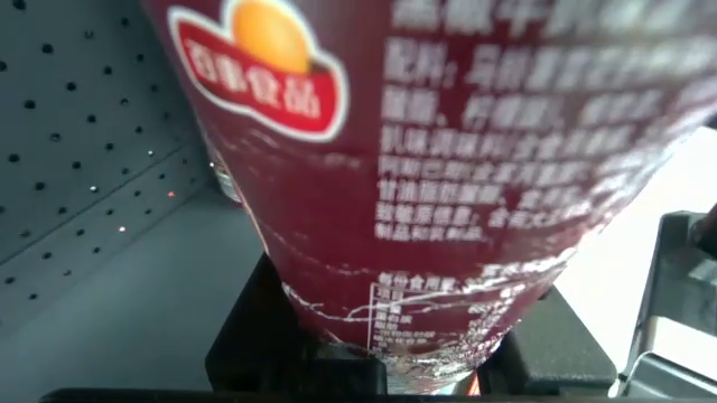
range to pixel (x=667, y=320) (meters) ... 0.430
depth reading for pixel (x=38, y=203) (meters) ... 0.250
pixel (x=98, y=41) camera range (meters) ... 0.235
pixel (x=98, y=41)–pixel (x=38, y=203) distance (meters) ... 0.117
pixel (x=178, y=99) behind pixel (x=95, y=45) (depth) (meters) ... 0.070
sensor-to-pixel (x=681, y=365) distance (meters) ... 0.391
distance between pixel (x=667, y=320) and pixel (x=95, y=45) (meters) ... 0.614
